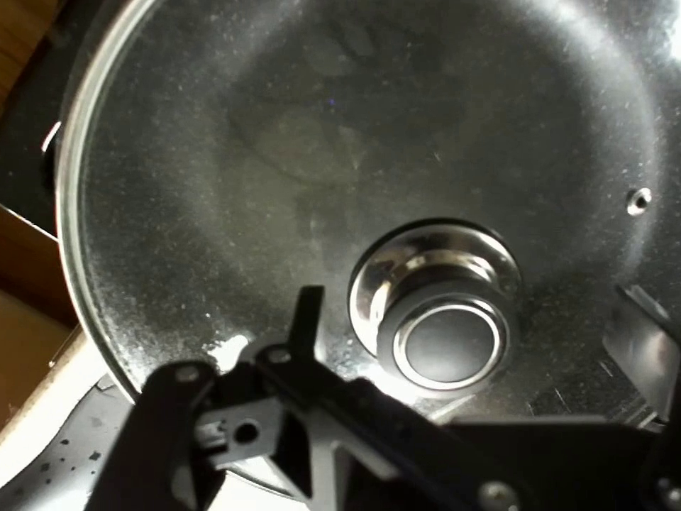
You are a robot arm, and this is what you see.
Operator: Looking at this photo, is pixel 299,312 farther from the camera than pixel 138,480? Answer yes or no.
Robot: Yes
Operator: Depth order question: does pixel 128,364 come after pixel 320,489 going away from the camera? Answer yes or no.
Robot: Yes
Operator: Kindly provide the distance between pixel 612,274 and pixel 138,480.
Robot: 21.9 cm
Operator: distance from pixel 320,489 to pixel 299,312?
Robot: 4.8 cm
